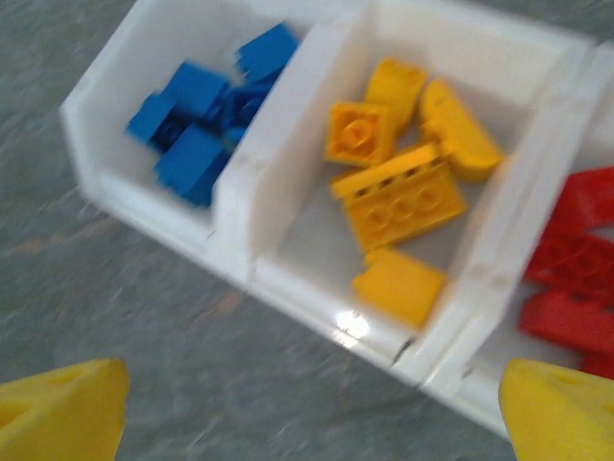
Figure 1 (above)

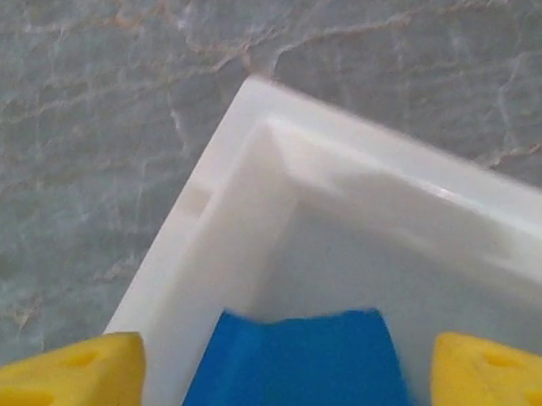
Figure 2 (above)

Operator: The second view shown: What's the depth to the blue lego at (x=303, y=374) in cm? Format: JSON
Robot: {"value_cm": 15.5}
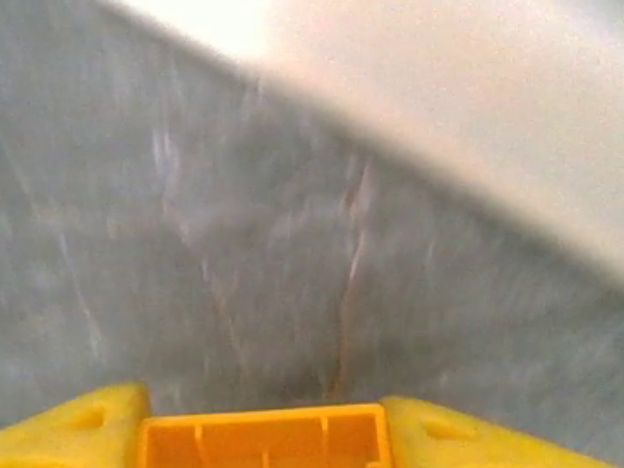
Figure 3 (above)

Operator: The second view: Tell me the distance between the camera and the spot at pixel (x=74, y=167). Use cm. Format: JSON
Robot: {"value_cm": 22.5}
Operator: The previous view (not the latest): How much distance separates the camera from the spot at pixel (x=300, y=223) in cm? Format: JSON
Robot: {"value_cm": 19.6}
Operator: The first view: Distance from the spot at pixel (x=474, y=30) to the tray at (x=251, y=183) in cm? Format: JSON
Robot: {"value_cm": 13.7}
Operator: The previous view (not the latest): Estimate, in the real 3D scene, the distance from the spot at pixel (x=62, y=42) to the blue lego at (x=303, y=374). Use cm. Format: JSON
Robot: {"value_cm": 18.7}
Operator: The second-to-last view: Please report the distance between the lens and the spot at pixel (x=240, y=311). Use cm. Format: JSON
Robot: {"value_cm": 18.5}
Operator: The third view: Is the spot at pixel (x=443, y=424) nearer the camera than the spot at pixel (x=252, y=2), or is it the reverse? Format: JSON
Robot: {"value": "spot at pixel (x=443, y=424)"}
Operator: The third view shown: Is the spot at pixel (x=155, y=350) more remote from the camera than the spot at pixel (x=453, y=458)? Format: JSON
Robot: {"value": true}
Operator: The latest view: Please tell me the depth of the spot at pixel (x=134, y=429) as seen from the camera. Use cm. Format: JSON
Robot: {"value_cm": 8.1}
